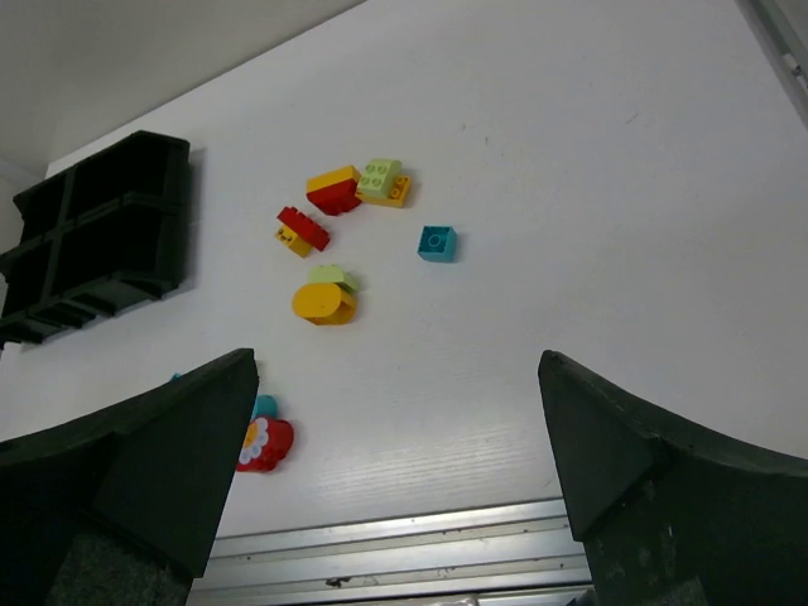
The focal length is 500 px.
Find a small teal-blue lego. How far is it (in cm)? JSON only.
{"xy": [438, 239], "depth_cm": 51.0}
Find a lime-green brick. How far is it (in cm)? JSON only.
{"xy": [380, 173], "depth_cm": 54.2}
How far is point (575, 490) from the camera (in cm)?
11.7
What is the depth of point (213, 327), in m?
0.62
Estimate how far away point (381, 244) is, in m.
0.56
